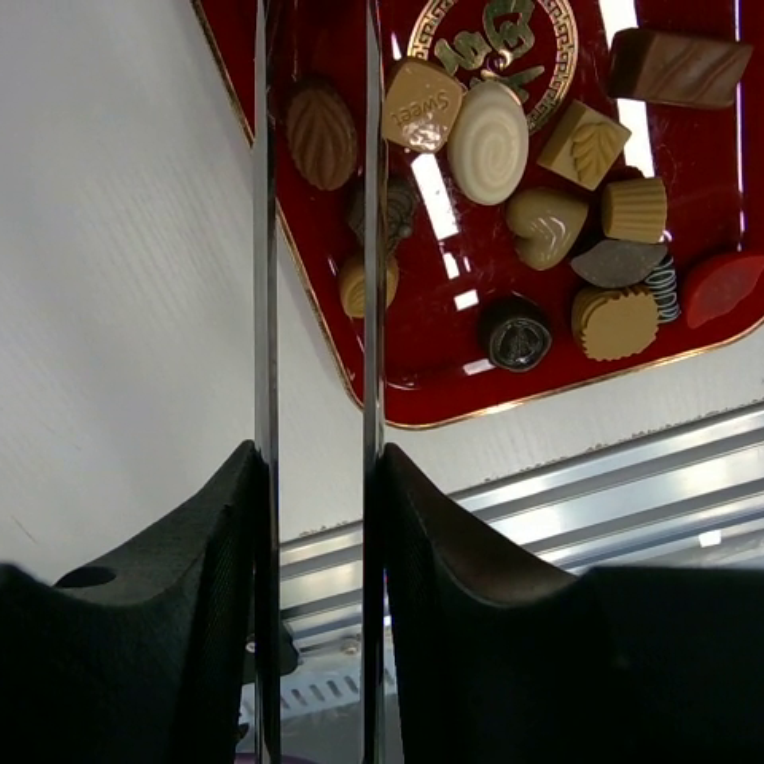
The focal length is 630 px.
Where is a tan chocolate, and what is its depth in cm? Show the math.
Position in the image: (588, 142)
Edge pixels: (555, 130), (613, 163)
Size in the image = √((613 − 555)² + (163 − 130)²) = 67 px
Actual size ≈ 2.2 cm
Depth = focal length × actual size ÷ size in the image = 630 × 2.2 ÷ 67 = 20.7 cm
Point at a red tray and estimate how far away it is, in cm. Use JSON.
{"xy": [729, 166], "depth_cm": 21.5}
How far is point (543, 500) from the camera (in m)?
0.296
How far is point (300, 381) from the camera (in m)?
0.265
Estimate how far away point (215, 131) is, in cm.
21.6
